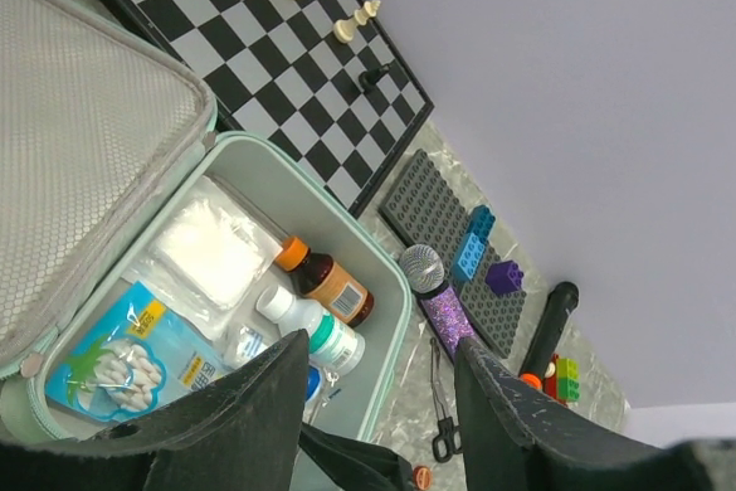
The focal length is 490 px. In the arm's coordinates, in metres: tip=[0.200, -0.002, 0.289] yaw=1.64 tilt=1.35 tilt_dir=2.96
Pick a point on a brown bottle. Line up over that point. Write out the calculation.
Brown bottle: pixel (320, 280)
Where the gripper would land: (89, 405)
Gap right in the image ~ 0.152 m
Gap up in the image ~ 0.125 m
Image right, in the arm's axes = (cos(yaw), sin(yaw)) = (cos(1.64), sin(1.64)) = (-0.069, 0.998)
Image up, in the arm's axes = (-sin(yaw), cos(yaw)) = (-0.998, -0.069)
Move = gap right * image right + gap up * image up = 0.152 * (-0.069, 0.998) + 0.125 * (-0.998, -0.069) = (-0.135, 0.143) m
Goal = tip + move = (0.200, -0.002) + (-0.135, 0.143) = (0.065, 0.141) m
Distance to move = sqrt((-0.135)**2 + 0.143**2) = 0.197 m
Lined up before the move (within 0.02 m)? 0.197 >= 0.02, so no
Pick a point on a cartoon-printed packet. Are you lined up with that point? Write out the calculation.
Cartoon-printed packet: pixel (141, 359)
Where the gripper would land: (89, 405)
Gap right in the image ~ 0.025 m
Gap up in the image ~ 0.034 m
Image right, in the arm's axes = (cos(yaw), sin(yaw)) = (cos(1.64), sin(1.64)) = (-0.069, 0.998)
Image up, in the arm's axes = (-sin(yaw), cos(yaw)) = (-0.998, -0.069)
Move = gap right * image right + gap up * image up = 0.025 * (-0.069, 0.998) + 0.034 * (-0.998, -0.069) = (-0.036, 0.023) m
Goal = tip + move = (0.200, -0.002) + (-0.036, 0.023) = (0.164, 0.021) m
Distance to move = sqrt((-0.036)**2 + 0.023**2) = 0.043 m
Lined up (within 0.02 m)? 0.043 >= 0.02, so no
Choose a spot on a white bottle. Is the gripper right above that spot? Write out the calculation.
White bottle: pixel (336, 346)
Where the gripper would land: (89, 405)
Gap right in the image ~ 0.173 m
Gap up in the image ~ 0.067 m
Image right, in the arm's axes = (cos(yaw), sin(yaw)) = (cos(1.64), sin(1.64)) = (-0.069, 0.998)
Image up, in the arm's axes = (-sin(yaw), cos(yaw)) = (-0.998, -0.069)
Move = gap right * image right + gap up * image up = 0.173 * (-0.069, 0.998) + 0.067 * (-0.998, -0.069) = (-0.079, 0.168) m
Goal = tip + move = (0.200, -0.002) + (-0.079, 0.168) = (0.121, 0.166) m
Distance to move = sqrt((-0.079)**2 + 0.168**2) = 0.186 m
Lined up (within 0.02 m)? 0.186 >= 0.02, so no
